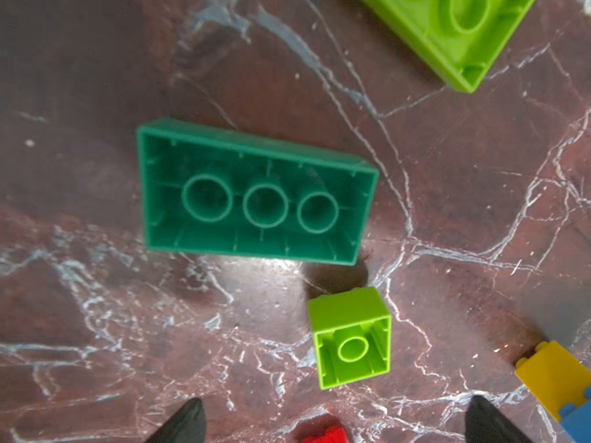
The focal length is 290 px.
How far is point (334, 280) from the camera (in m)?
0.132
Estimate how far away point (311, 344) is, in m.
0.146
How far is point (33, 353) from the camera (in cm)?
11.3
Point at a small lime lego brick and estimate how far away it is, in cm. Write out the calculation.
Location: (349, 316)
Edges: (346, 292), (360, 379)
Size in the image = sqrt((360 - 346)^2 + (379 - 292)^2) = 88 px
Physical size: about 3.7 cm
Depth = focal length * physical size / size in the image = 290 * 3.7 / 88 = 12.2 cm
